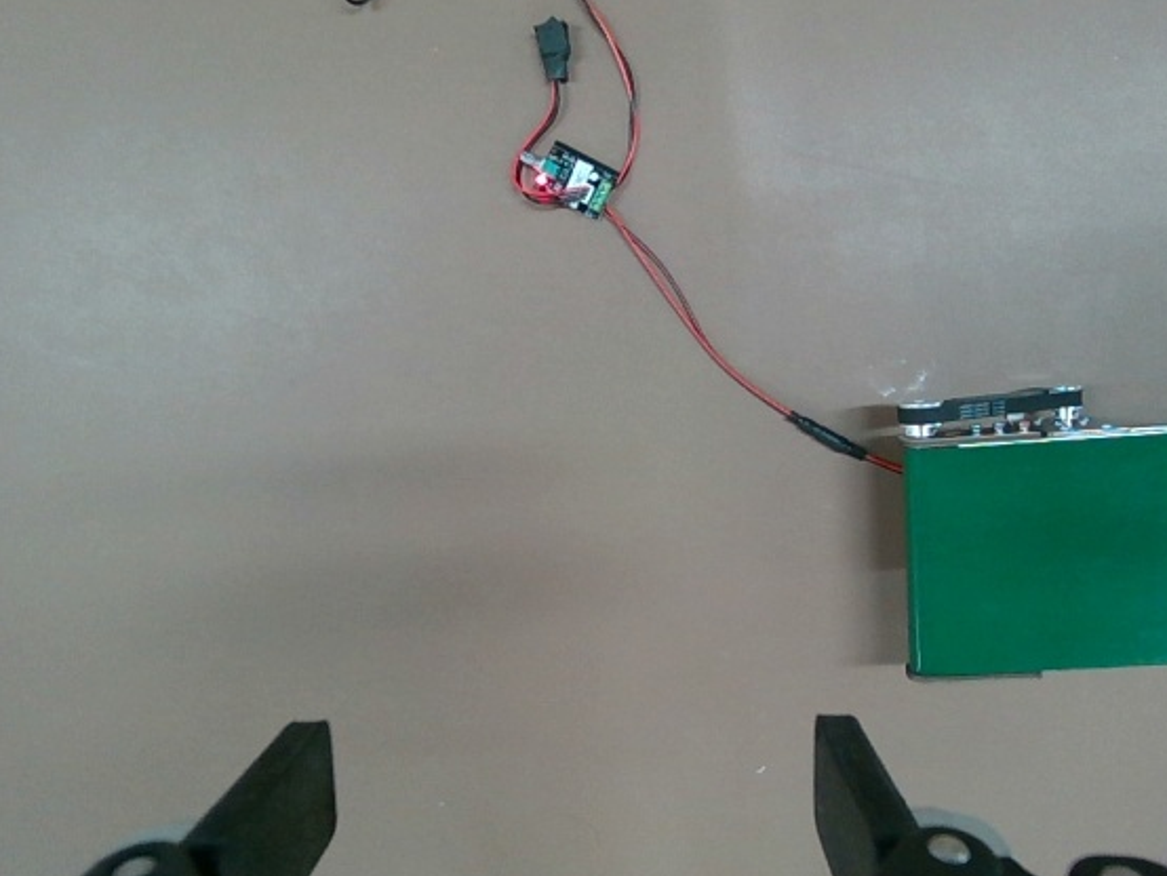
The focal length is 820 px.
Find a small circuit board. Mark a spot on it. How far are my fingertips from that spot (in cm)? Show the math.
Where the fingertips would meet: pixel (578, 736), depth ≈ 16.4 cm
Small circuit board: pixel (578, 175), depth ≈ 54.6 cm
Ahead = object depth − fingertip depth = 54.6 − 16.4 = 38.2 cm
Right of the fingertips ≈ -2.4 cm
Down from the fingertips ≈ -23.1 cm
Straight-line distance = √(ahead² + right² + down²) = √(38.2² + (-2.4)² + (-23.1)²) = 44.7 cm
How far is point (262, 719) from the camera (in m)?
0.633
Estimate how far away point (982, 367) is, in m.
0.557
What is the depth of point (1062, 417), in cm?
52.1
